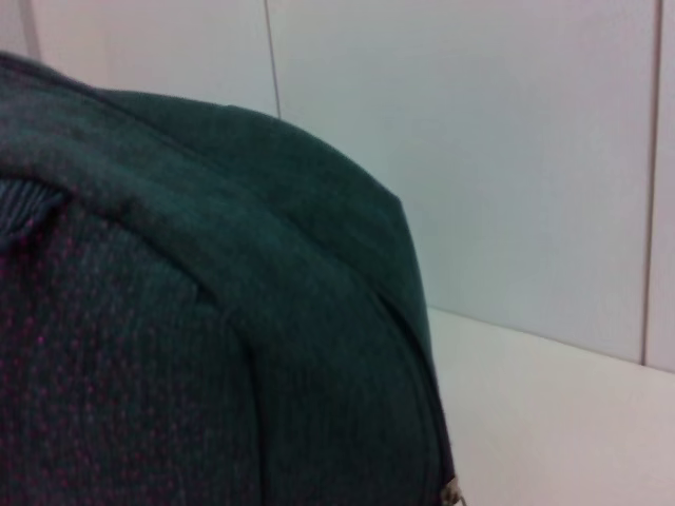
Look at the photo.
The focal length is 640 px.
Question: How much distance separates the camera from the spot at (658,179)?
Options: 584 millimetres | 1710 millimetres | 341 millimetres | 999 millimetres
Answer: 341 millimetres

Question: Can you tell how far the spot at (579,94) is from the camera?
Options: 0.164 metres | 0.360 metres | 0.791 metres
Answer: 0.360 metres

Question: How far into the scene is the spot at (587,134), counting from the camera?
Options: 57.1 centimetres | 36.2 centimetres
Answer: 36.2 centimetres

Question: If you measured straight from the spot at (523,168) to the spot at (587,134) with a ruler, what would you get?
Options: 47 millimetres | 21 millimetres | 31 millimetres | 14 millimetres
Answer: 47 millimetres

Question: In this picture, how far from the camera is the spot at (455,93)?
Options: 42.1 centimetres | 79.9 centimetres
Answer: 42.1 centimetres

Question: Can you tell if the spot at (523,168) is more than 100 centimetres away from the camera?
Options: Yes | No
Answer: No

